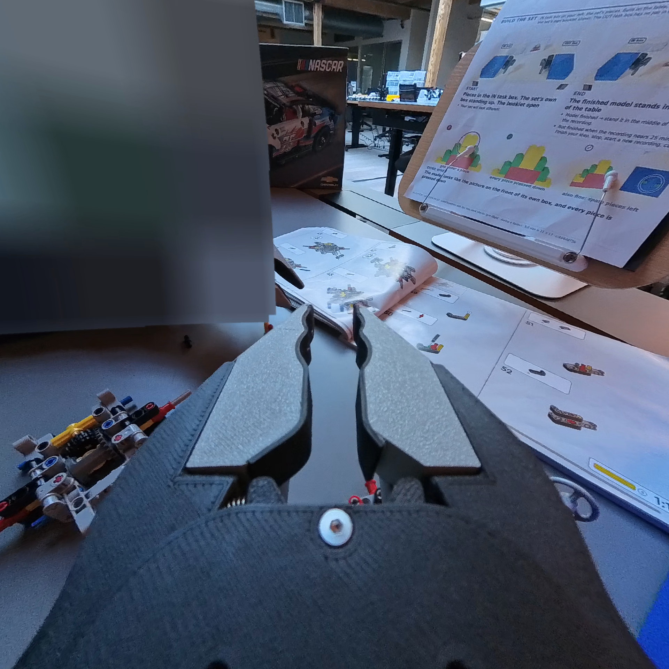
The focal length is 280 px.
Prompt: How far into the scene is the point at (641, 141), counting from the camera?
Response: 27.8 cm from the camera.

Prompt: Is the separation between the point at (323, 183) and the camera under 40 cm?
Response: No

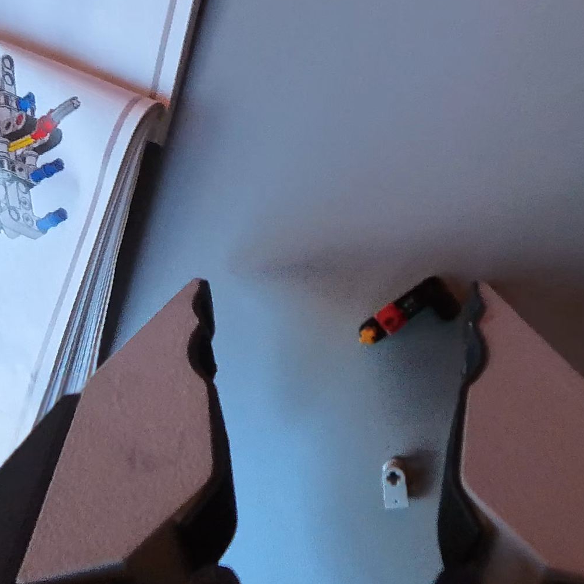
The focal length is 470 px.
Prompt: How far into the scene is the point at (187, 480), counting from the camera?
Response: 7.3 cm from the camera.

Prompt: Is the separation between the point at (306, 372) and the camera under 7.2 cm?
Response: No

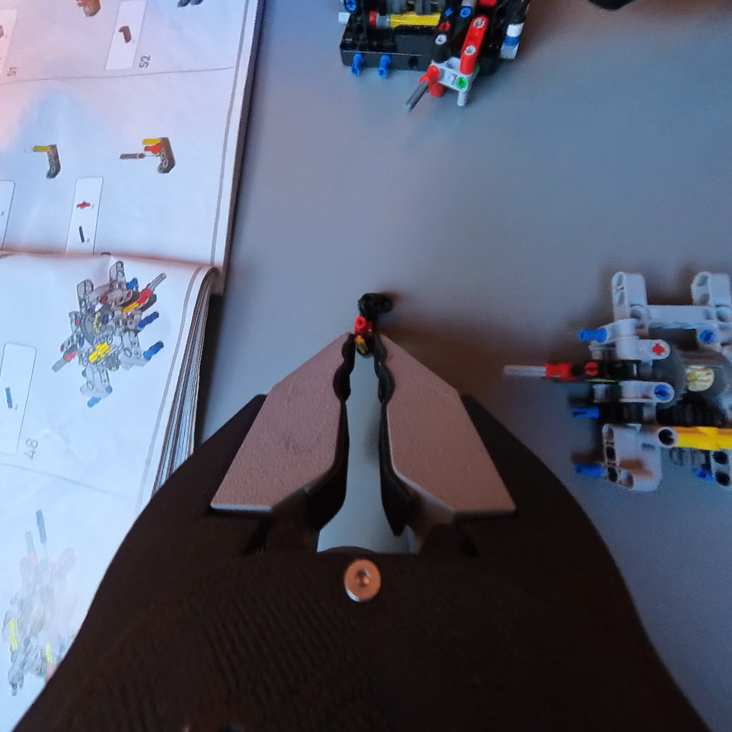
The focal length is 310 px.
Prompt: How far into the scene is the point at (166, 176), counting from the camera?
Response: 17.7 cm from the camera.

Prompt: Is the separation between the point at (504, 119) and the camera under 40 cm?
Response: Yes

